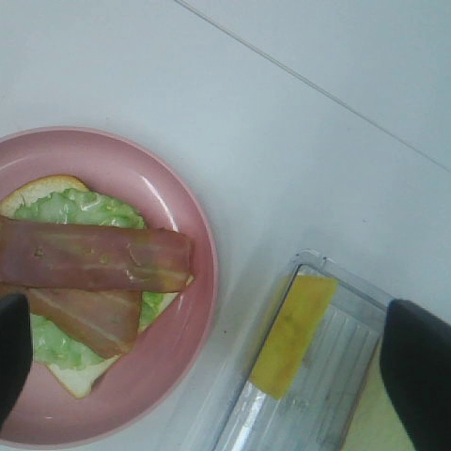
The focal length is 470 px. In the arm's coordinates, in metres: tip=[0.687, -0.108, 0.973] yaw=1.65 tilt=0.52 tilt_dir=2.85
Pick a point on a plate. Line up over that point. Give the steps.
Plate: at (47, 418)
Where the gripper would land: (142, 290)
Gap right in the image ≈ -0.059 m
Gap up in the image ≈ -0.082 m
Image right, in the arm's axes = (cos(yaw), sin(yaw)) = (cos(1.65), sin(1.65)) = (-0.079, 0.997)
Image up, in the arm's axes = (-sin(yaw), cos(yaw)) = (-0.997, -0.079)
Move = gap right × image right + gap up × image up = -0.059 × (-0.079, 0.997) + (-0.082) × (-0.997, -0.079) = (0.086, -0.052) m
Goal = tip + move = (0.687, -0.108) + (0.086, -0.052) = (0.773, -0.160) m
Length of the move = √(0.086² + (-0.052)²) = 0.100 m
Lined up to begin with (within 0.02 m)? 0.100 ≥ 0.02, so no
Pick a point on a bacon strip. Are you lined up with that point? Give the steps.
Bacon strip: at (38, 254)
Where the gripper would land: (142, 290)
Gap right in the image ≈ -0.066 m
Gap up in the image ≈ 0.023 m
Image right, in the arm's axes = (cos(yaw), sin(yaw)) = (cos(1.65), sin(1.65)) = (-0.079, 0.997)
Image up, in the arm's axes = (-sin(yaw), cos(yaw)) = (-0.997, -0.079)
Move = gap right × image right + gap up × image up = -0.066 × (-0.079, 0.997) + 0.023 × (-0.997, -0.079) = (-0.018, -0.068) m
Goal = tip + move = (0.687, -0.108) + (-0.018, -0.068) = (0.669, -0.176) m
Length of the move = √((-0.018)² + (-0.068)²) = 0.070 m
Lined up (within 0.02 m)? 0.070 ≥ 0.02, so no
